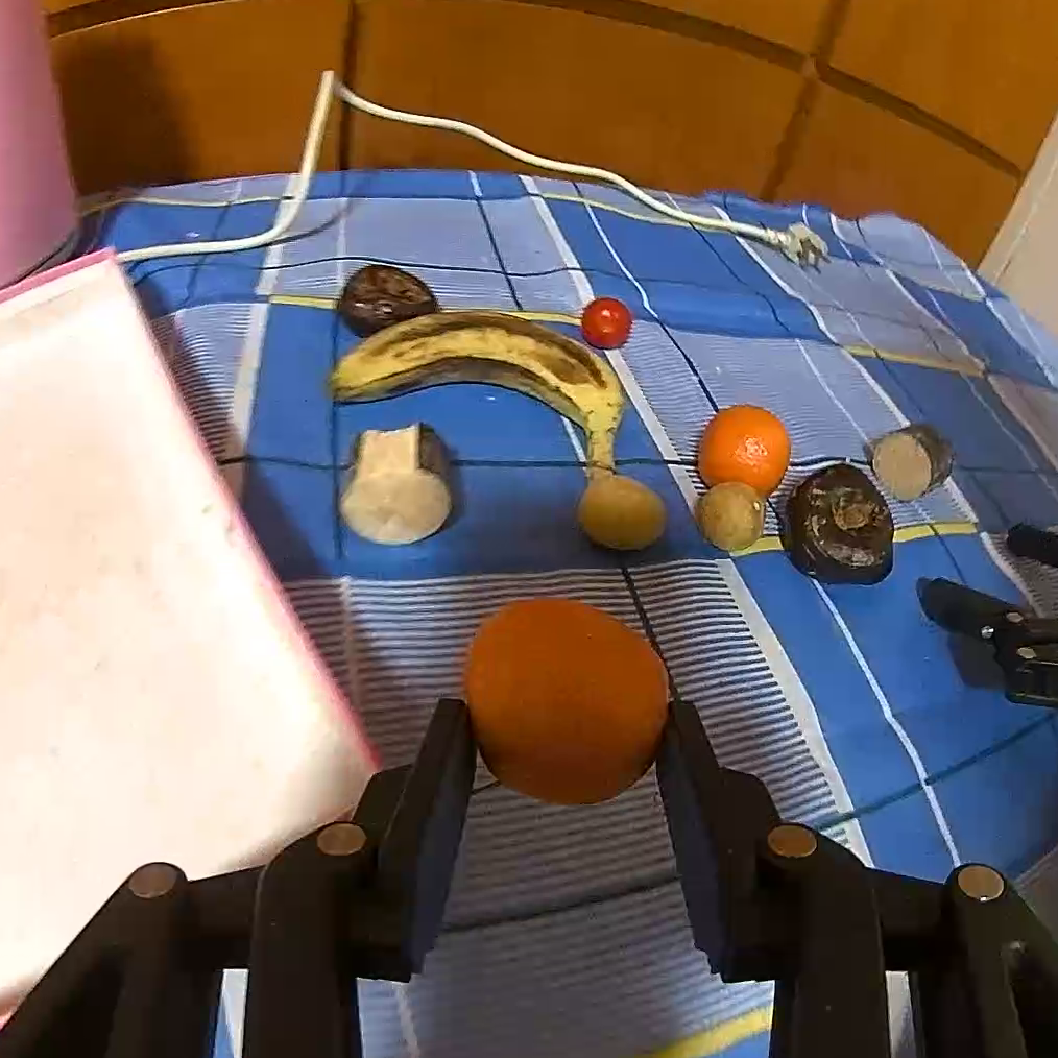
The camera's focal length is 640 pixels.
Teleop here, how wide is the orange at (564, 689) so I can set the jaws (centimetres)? 3.6
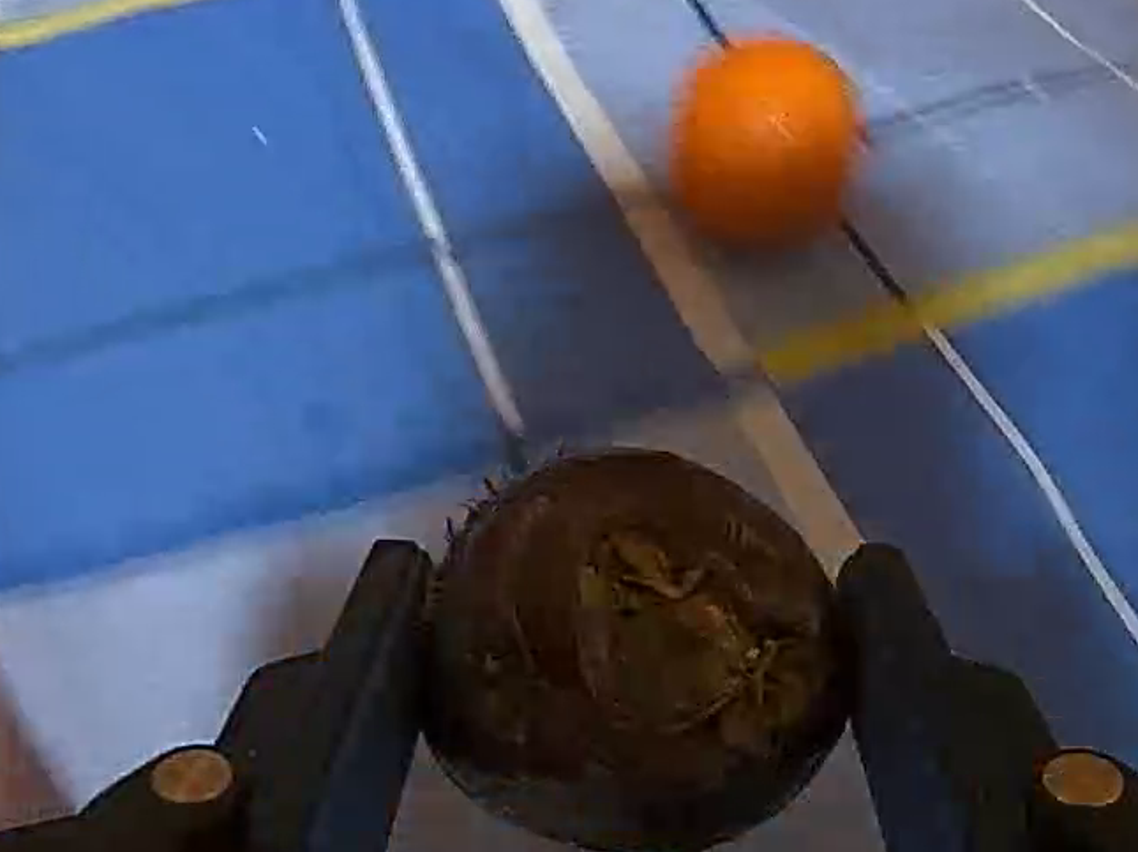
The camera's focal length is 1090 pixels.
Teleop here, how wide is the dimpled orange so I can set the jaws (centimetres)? 3.3
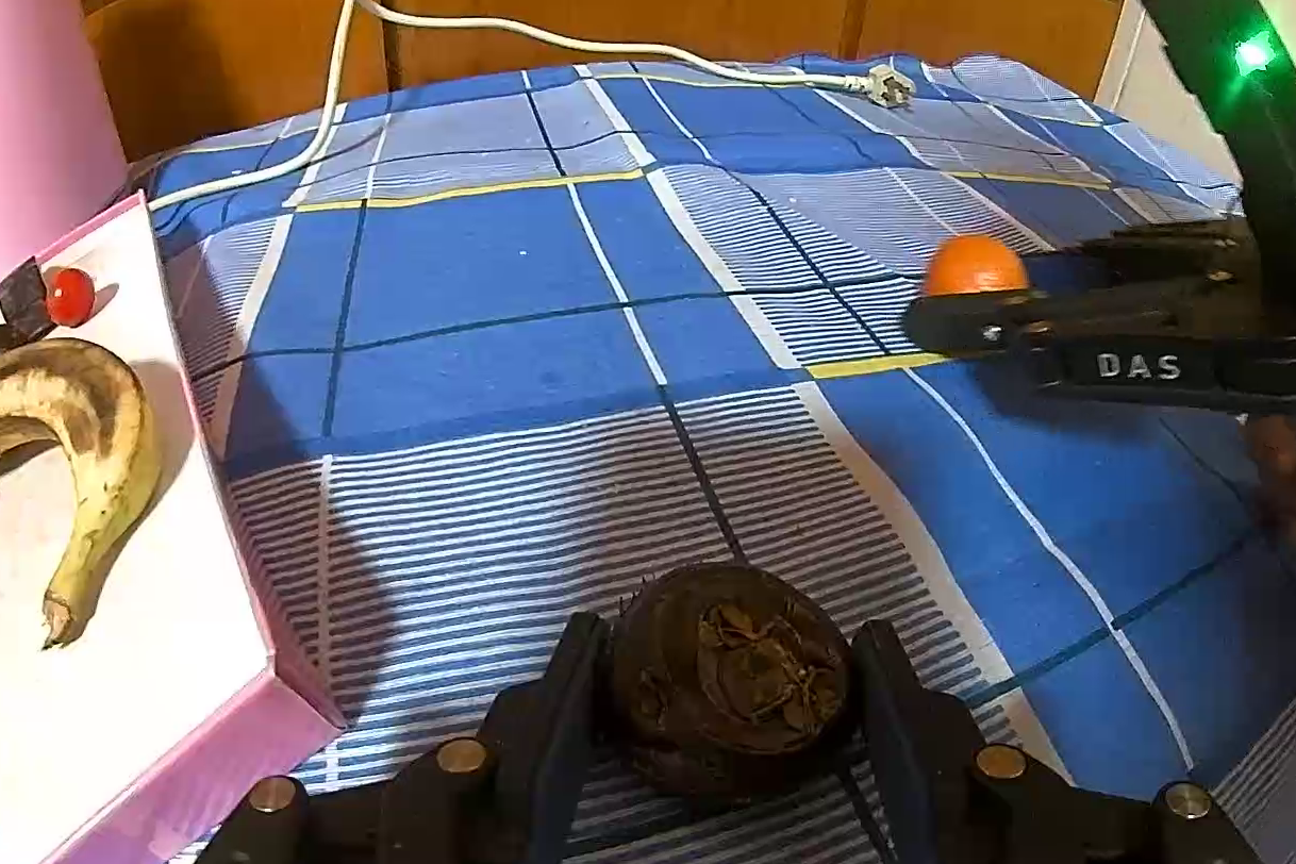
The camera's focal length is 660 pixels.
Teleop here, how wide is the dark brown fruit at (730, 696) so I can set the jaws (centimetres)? 4.1
